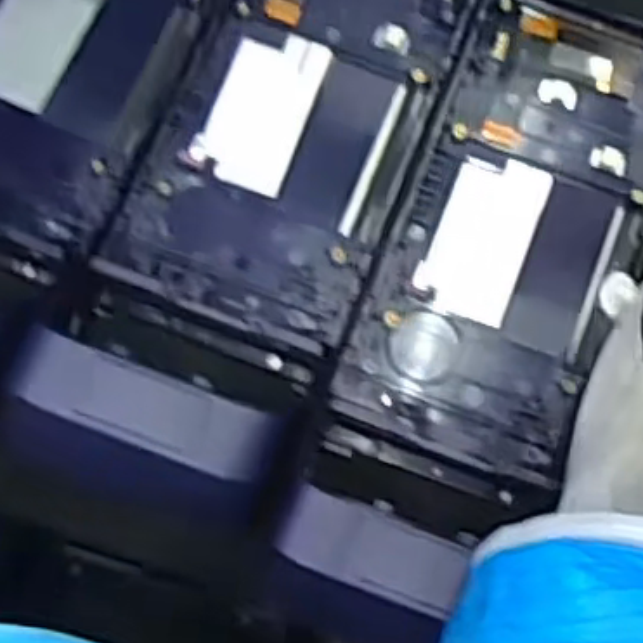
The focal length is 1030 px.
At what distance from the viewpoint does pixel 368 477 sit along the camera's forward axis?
0.329 meters

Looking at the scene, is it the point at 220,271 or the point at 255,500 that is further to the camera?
the point at 220,271

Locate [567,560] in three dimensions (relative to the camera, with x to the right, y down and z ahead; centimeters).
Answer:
(4.9, 4.7, 20.3)

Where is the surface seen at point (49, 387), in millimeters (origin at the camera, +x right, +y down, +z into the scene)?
(-75, 18, 294)

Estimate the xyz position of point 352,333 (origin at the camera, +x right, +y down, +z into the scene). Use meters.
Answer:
(0.011, 0.004, 0.337)

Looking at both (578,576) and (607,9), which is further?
(607,9)

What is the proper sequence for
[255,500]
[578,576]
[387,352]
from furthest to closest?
[387,352] > [255,500] > [578,576]

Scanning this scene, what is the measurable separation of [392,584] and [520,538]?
7.1cm

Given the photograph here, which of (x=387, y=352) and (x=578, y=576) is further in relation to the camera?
(x=387, y=352)

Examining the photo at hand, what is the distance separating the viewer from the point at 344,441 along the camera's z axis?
331mm

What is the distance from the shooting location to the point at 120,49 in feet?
1.187

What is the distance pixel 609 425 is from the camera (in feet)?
0.835

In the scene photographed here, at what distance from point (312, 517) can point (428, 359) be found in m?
0.075

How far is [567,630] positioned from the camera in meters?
0.207

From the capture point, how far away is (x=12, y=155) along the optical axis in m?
0.351

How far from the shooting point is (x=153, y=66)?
359 mm

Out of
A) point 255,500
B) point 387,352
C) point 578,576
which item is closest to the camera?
point 578,576

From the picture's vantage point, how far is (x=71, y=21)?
0.362 meters

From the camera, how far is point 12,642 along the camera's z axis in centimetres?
19.8

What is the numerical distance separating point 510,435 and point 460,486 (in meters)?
0.023

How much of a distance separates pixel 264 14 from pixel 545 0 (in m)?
0.100

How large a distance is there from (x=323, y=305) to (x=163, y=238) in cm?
5.7

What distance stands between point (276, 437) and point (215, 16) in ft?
0.513
